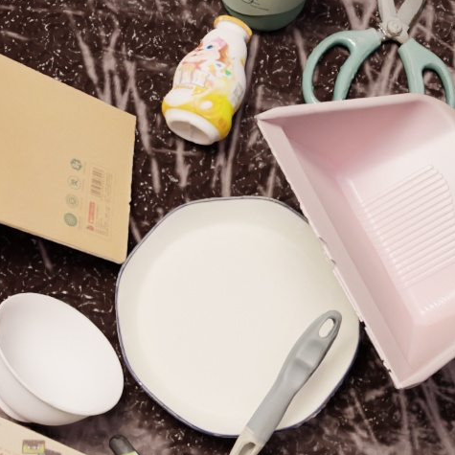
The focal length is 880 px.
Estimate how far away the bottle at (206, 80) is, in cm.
76.9
